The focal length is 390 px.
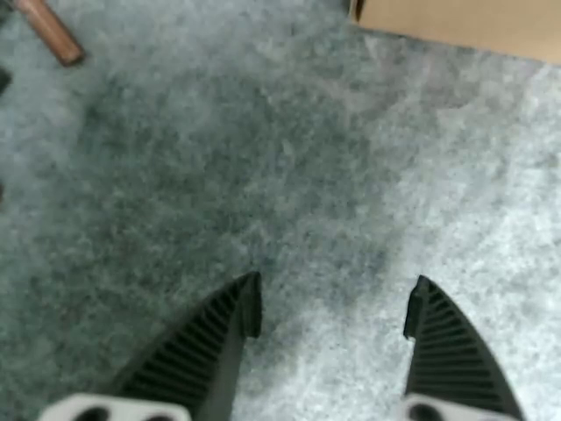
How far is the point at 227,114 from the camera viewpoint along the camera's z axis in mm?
139

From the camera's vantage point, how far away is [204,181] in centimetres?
13.5

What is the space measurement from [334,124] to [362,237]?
0.04 metres

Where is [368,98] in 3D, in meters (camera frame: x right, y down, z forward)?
(0.027, -0.039, 0.139)

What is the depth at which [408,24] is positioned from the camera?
136mm

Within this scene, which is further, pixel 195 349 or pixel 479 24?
pixel 479 24

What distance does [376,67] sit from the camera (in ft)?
0.46

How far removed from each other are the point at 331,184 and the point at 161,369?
77 millimetres

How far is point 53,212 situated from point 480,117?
5.87 inches

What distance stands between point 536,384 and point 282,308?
3.28 inches

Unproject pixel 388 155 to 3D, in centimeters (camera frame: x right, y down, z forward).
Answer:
(3.3, -1.9, 13.5)

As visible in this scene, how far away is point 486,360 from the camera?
85 millimetres

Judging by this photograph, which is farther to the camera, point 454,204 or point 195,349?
point 454,204

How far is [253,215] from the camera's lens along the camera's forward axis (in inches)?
5.23

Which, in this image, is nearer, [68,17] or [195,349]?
[195,349]

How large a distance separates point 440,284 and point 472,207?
2.8cm

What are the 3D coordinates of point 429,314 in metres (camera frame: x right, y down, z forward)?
(0.036, 0.027, 0.102)

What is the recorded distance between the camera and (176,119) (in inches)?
5.44

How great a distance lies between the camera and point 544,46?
13.2cm

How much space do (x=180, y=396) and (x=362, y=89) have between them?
0.363 ft

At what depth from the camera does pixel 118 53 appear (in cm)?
14.2
